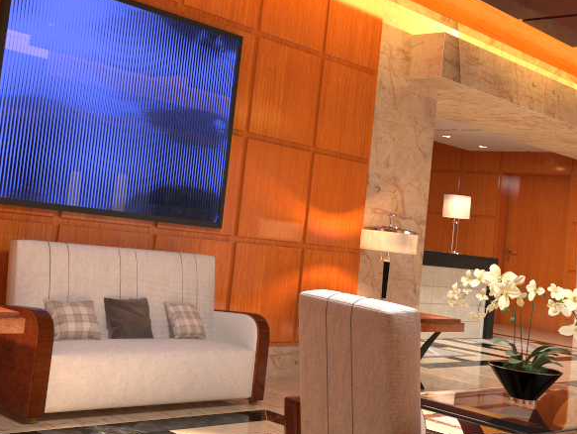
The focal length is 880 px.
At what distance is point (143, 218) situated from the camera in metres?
5.93

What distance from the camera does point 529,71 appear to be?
30.8 feet

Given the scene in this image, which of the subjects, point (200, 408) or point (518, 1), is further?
point (518, 1)

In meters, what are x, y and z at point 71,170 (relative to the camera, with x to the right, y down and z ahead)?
(-1.37, -0.29, 5.48)

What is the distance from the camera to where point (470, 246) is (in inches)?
639

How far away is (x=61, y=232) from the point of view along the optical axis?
18.1 ft

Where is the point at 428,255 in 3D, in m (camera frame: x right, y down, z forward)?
(1.79, 0.48, 11.54)

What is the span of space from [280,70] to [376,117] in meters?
1.39

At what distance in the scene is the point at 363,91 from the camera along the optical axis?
7764mm

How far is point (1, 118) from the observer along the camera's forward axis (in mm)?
5082

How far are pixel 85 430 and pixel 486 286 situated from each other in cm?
900

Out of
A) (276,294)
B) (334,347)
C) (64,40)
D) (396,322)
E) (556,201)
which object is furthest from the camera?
(556,201)

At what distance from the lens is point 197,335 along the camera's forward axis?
5774 mm

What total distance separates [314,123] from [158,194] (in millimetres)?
1817

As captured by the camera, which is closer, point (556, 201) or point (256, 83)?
point (256, 83)

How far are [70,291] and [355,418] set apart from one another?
288 cm

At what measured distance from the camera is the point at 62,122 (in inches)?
213

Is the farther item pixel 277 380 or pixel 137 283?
pixel 277 380

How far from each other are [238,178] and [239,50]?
38.4 inches

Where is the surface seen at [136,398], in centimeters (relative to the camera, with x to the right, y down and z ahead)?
(-88, 104, 513)

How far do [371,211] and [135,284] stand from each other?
3016mm

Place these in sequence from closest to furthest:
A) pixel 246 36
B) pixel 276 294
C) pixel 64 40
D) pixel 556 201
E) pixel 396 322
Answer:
1. pixel 396 322
2. pixel 64 40
3. pixel 246 36
4. pixel 276 294
5. pixel 556 201

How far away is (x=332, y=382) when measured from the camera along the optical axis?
2.91 metres
